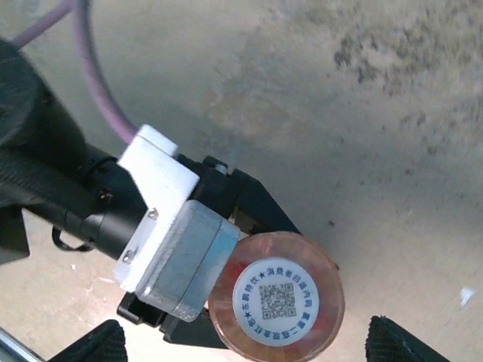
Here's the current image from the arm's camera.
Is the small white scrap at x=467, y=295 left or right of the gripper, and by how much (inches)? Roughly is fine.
It's 7 inches right.
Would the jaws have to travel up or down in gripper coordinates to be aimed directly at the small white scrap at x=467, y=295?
It's down.
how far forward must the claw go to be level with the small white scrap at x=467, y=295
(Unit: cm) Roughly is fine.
About 15 centimetres.
